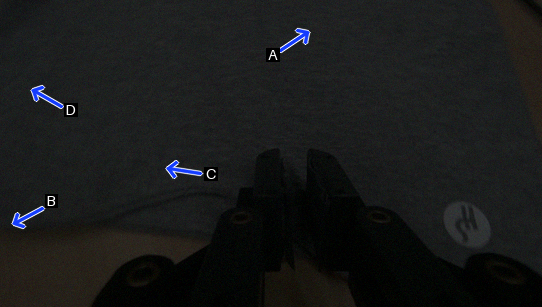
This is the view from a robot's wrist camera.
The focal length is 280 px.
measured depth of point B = 11.0 centimetres
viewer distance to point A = 15.1 centimetres
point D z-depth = 13.4 centimetres
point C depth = 11.9 centimetres
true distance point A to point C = 10.2 centimetres
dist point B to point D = 6.4 centimetres
